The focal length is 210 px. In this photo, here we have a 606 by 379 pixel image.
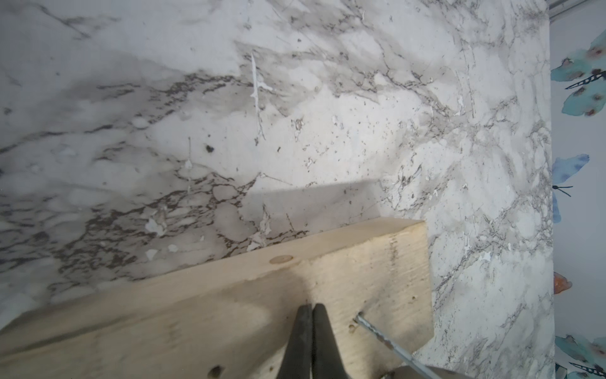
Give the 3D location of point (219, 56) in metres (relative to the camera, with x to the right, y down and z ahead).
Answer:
(-0.039, -0.059, 0.097)

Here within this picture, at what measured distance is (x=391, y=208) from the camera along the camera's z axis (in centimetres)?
16.0

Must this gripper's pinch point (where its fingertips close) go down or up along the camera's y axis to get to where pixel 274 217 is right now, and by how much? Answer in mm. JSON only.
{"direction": "up", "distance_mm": 38}

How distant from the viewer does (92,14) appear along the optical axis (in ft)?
0.251

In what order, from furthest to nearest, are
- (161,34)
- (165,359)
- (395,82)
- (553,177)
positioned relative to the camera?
(553,177)
(395,82)
(161,34)
(165,359)

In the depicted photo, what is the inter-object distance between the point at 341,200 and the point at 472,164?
0.563ft

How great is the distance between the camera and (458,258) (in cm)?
21.2

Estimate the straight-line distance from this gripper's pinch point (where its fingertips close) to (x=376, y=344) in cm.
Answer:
3.7

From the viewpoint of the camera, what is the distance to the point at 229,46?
0.099 m

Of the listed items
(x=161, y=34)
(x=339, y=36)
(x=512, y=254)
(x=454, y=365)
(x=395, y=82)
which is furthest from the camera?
(x=512, y=254)

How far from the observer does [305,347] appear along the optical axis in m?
0.069

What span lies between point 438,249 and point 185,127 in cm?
21.4

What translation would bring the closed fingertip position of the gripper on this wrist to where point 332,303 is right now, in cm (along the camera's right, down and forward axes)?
(1.1, -0.7, -0.7)

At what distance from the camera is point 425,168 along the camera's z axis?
0.587 ft

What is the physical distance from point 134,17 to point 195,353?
0.379ft

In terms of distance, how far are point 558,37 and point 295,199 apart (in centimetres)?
47.8

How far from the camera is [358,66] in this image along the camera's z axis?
13.7 cm

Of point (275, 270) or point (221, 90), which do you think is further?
point (221, 90)

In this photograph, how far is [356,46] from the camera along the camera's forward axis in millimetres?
136

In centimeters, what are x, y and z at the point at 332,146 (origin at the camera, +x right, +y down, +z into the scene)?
(1.6, -2.7, 13.1)

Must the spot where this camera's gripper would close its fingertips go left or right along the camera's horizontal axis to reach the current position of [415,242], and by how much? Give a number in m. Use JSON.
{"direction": "right", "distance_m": 0.059}

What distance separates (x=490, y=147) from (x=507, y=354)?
0.880 ft

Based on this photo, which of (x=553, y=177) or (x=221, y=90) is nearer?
(x=221, y=90)

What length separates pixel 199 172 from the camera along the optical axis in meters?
0.096

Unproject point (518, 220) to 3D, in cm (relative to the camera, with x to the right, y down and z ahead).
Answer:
(28.3, 3.4, 28.3)

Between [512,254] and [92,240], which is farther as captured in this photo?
[512,254]

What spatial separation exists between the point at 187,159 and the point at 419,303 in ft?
0.448
